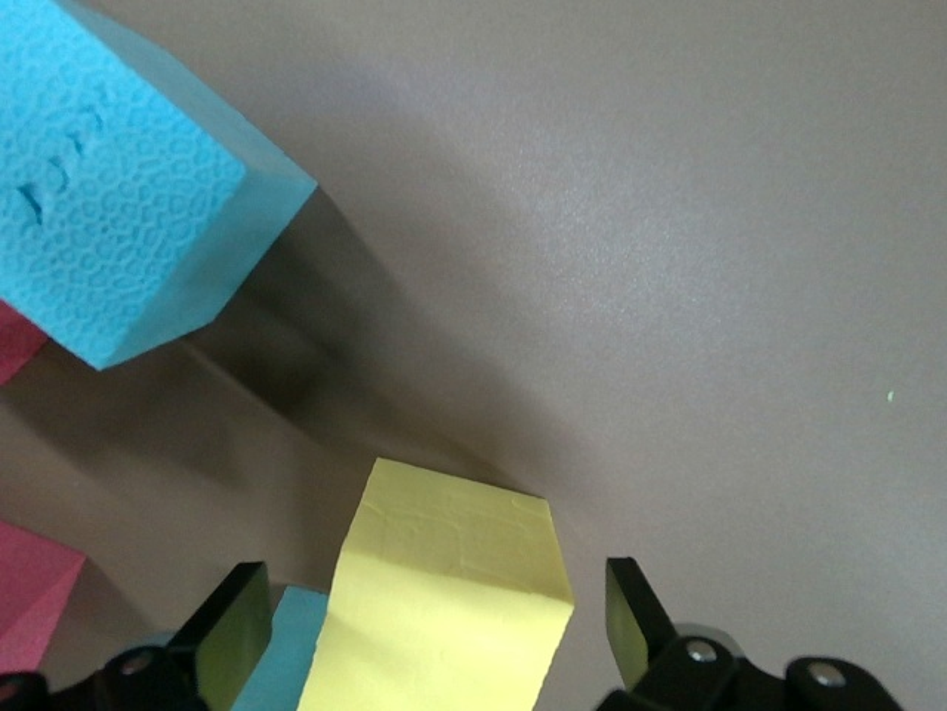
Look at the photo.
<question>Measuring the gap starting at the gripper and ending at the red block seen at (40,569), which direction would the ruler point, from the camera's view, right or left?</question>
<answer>left</answer>
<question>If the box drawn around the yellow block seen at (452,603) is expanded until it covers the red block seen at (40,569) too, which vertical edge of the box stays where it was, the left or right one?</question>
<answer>right</answer>
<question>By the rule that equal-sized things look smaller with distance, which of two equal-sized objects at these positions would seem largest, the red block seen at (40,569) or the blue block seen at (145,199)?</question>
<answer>the blue block</answer>
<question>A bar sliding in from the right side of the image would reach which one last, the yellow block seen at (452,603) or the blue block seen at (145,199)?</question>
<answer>the blue block</answer>
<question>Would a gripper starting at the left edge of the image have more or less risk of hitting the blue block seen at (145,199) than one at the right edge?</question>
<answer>more</answer>
